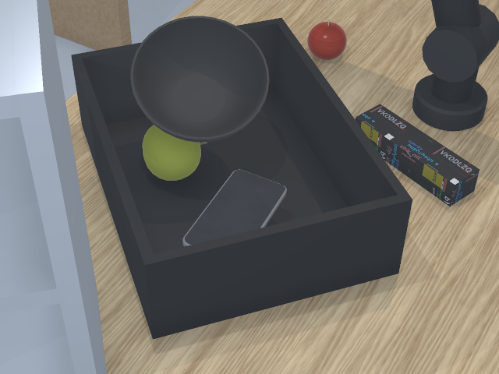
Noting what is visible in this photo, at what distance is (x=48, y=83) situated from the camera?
0.53 m

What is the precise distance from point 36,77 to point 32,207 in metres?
0.17

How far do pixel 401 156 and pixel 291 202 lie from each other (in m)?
0.16

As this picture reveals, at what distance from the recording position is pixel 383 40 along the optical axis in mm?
1386

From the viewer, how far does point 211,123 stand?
3.573 ft

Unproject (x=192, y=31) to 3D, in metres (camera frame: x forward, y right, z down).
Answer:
(1.091, -0.072, -0.199)

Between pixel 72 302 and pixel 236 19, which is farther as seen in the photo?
pixel 236 19

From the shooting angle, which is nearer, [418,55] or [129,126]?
[129,126]

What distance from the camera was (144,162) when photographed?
45.30 inches

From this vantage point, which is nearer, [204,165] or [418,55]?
[204,165]

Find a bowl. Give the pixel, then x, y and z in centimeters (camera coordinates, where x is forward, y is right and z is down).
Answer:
(199, 79), at (111.1, -6.5, -14.1)

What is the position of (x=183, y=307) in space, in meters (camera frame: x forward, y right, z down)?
(0.916, -0.071, 0.130)

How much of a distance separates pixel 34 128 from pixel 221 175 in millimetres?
668

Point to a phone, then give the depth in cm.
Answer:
(237, 208), 100.8 cm

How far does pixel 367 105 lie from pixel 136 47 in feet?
1.15

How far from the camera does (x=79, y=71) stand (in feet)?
3.62

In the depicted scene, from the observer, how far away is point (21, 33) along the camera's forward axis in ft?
1.63

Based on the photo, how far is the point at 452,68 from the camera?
115.0 cm

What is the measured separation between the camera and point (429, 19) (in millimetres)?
1436
